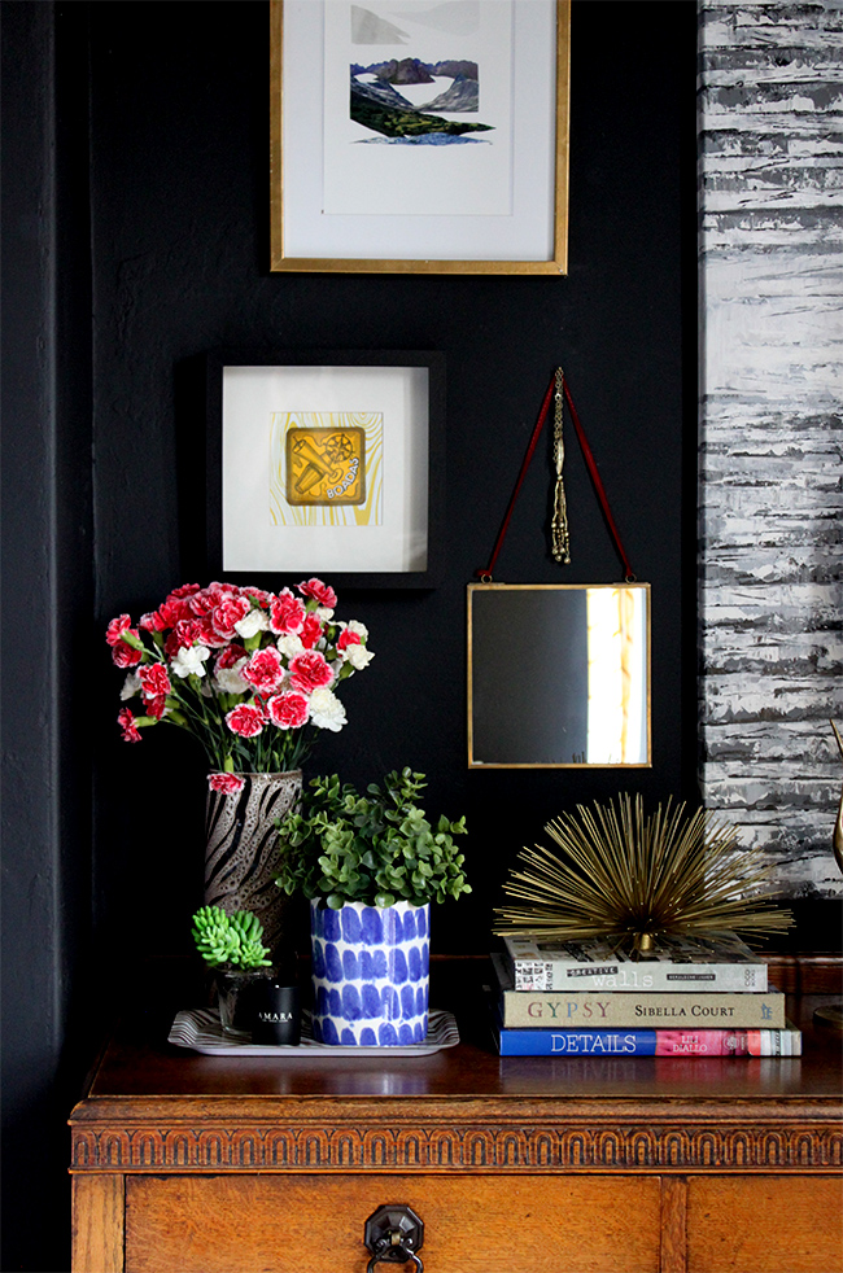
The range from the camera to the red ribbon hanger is 1.57 meters.
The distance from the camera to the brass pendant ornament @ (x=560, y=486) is 1.56 meters.
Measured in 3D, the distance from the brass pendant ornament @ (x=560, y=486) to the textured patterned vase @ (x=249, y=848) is 0.44 meters.
